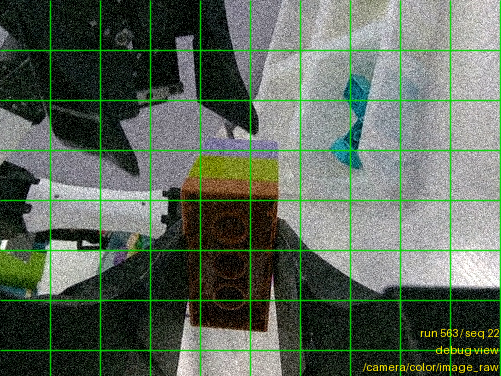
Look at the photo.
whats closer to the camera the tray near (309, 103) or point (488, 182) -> Going with point (488, 182).
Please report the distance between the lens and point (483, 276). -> I'd say 11.5 inches.
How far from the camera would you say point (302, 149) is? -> Looks like 17.2 inches.
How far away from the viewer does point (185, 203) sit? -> Estimated at 4.6 inches.
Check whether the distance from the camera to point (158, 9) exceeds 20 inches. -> no
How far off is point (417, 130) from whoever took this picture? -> 15.0 inches, roughly.
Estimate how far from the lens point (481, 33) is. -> 13.7 inches.
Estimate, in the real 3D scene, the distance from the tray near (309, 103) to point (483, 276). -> approx 10.3 inches
